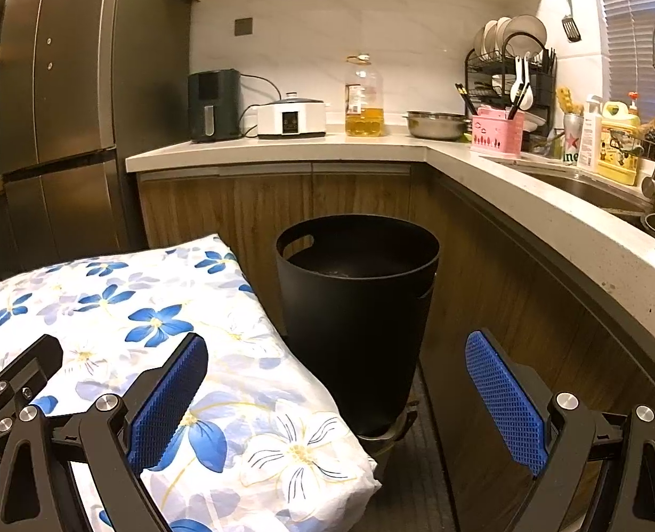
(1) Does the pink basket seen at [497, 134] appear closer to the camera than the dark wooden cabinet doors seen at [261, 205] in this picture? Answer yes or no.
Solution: yes
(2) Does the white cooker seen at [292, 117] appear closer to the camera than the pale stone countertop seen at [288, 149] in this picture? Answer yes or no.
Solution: no
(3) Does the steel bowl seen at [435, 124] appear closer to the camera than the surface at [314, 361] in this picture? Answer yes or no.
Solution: no
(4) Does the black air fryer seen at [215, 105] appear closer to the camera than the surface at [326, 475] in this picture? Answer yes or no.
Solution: no
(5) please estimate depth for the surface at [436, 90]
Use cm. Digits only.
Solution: 129.1
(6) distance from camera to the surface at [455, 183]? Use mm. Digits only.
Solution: 715
